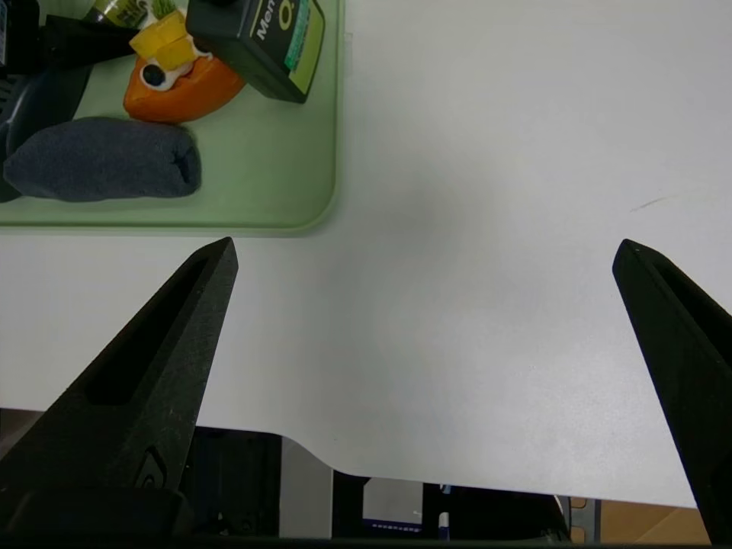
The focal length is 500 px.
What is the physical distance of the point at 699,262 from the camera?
29.7cm

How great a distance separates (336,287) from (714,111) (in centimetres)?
26.3

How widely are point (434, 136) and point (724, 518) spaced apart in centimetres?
29.1

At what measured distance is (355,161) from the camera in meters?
0.343

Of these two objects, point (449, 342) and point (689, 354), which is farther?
point (449, 342)

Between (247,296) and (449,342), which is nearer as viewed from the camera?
(449,342)

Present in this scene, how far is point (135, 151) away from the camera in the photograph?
32.6 cm

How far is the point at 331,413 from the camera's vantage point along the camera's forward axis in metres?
0.345

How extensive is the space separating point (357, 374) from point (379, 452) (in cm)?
5.5

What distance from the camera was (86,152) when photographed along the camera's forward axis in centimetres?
32.8

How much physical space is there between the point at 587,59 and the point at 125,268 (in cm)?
35.7

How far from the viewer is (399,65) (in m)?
0.337

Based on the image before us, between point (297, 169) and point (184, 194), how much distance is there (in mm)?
81

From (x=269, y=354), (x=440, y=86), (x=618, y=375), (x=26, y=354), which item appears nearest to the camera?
(x=618, y=375)

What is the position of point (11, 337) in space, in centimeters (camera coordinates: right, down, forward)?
(-28.4, 5.1, 40.2)

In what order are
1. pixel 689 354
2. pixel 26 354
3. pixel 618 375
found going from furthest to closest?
1. pixel 26 354
2. pixel 618 375
3. pixel 689 354

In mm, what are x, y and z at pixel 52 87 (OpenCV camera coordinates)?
(-224, -134, 359)

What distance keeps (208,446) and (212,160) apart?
0.280 meters

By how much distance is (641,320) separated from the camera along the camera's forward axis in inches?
3.95

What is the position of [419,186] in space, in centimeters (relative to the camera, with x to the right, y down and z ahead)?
(3.7, -5.9, 33.4)

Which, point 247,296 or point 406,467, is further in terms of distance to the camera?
point 247,296

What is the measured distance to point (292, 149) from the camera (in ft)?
1.153

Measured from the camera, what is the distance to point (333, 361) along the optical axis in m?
0.345
